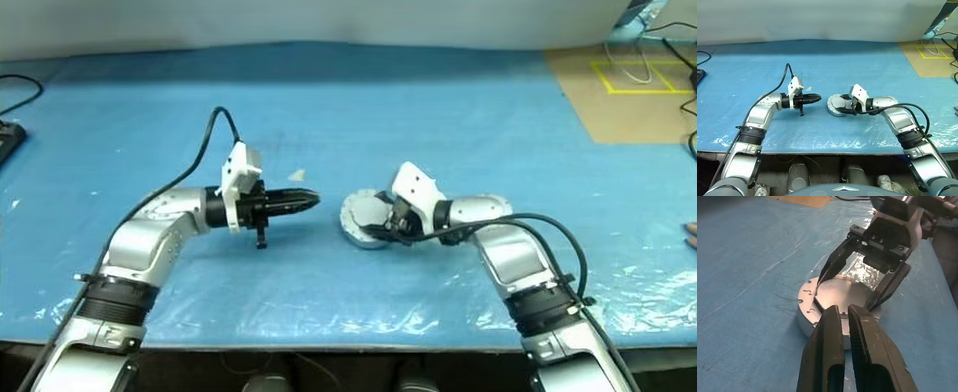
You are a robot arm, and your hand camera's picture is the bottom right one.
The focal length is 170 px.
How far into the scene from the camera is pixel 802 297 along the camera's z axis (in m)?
0.191

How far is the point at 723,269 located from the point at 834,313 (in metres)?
0.252

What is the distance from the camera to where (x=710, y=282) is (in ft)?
0.794

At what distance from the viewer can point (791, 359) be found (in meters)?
0.174

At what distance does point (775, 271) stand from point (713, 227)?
0.216m

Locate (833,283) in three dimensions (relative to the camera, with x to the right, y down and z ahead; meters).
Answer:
(0.008, -0.013, 0.210)

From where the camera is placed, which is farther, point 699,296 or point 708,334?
point 699,296

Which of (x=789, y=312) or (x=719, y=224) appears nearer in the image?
(x=789, y=312)

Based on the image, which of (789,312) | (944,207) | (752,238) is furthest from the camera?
(752,238)

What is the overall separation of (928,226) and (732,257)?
0.974 ft

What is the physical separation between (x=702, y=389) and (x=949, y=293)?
0.373 metres

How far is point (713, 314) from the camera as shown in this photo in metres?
0.203

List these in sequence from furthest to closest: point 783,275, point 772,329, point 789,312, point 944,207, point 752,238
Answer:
1. point 752,238
2. point 783,275
3. point 789,312
4. point 772,329
5. point 944,207

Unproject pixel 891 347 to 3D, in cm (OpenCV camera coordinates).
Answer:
(2.5, 2.1, 6.6)

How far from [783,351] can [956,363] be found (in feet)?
0.642

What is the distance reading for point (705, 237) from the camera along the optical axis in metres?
0.333

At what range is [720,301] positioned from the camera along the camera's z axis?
218mm

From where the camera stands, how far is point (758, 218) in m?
0.428

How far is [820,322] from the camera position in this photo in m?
0.083

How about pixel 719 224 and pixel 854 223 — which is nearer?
pixel 719 224

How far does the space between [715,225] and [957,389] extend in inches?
19.47

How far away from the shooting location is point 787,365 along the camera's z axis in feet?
0.557

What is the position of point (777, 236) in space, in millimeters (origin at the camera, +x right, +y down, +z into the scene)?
(-107, -123, 369)
